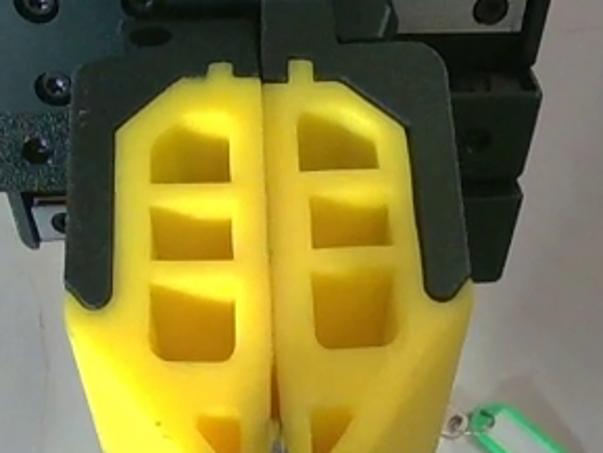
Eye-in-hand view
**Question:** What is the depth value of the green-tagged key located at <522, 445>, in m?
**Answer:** roughly 0.325 meters

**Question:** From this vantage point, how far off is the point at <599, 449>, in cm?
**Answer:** roughly 32.7 centimeters

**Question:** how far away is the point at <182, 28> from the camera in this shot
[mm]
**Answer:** roughly 125 millimeters

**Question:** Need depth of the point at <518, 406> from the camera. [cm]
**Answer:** roughly 34.3 centimeters

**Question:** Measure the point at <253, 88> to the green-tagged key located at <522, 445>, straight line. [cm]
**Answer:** roughly 25.6 centimeters

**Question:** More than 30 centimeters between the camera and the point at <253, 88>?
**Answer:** nope

